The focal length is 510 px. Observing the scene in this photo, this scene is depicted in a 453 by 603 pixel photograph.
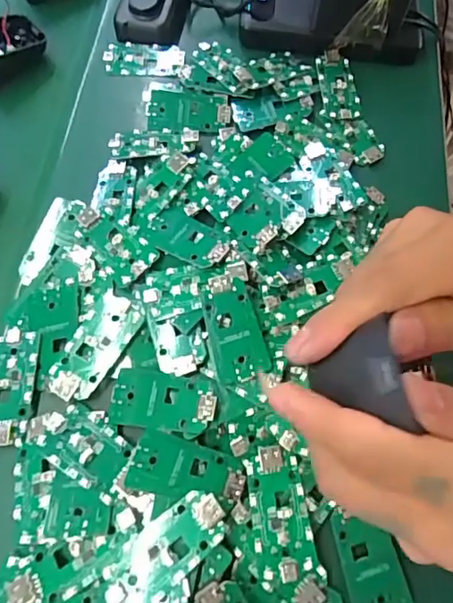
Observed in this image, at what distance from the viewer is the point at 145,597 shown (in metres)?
0.288

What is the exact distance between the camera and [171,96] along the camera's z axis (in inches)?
15.36

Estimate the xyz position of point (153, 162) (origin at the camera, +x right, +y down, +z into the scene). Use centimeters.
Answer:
(-5.3, -10.4, 37.4)

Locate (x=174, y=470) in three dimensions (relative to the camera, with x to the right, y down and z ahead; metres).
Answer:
(-0.026, 0.090, 0.310)

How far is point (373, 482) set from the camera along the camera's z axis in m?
0.187

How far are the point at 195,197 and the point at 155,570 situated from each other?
218 millimetres

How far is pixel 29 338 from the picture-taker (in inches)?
13.42

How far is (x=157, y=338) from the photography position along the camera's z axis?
334 mm

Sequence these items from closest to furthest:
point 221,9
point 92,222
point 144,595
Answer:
1. point 144,595
2. point 92,222
3. point 221,9

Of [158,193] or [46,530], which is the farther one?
[158,193]

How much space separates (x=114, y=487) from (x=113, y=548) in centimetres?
2.8

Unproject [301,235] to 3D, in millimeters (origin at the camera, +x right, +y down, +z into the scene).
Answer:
(52, -47, 345)

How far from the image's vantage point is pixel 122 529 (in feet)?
0.986

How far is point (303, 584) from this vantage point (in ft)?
0.984

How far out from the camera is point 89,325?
0.338 meters

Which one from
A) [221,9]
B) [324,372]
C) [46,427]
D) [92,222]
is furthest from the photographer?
[221,9]

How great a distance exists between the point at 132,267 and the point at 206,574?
0.580 ft

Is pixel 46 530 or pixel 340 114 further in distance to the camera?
pixel 340 114

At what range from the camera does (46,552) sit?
30.5 centimetres

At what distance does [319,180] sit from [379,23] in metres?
0.141

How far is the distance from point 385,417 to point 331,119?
0.278 meters

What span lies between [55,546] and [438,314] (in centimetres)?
23.1

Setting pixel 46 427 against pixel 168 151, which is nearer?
pixel 46 427
